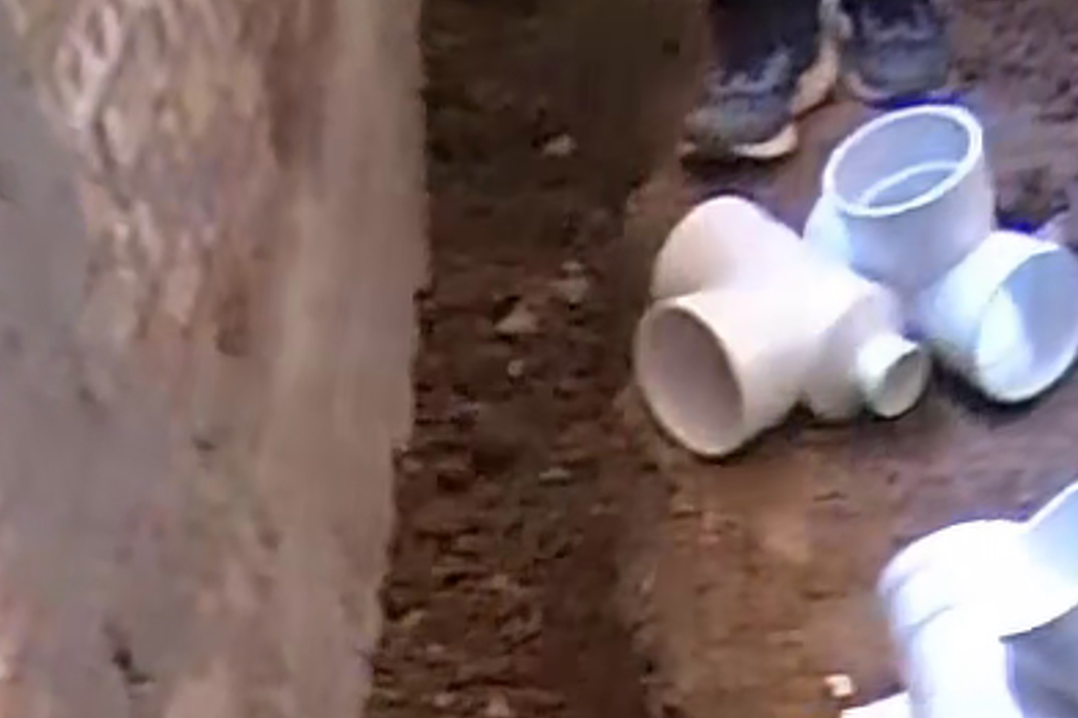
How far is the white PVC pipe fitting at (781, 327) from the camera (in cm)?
120.1
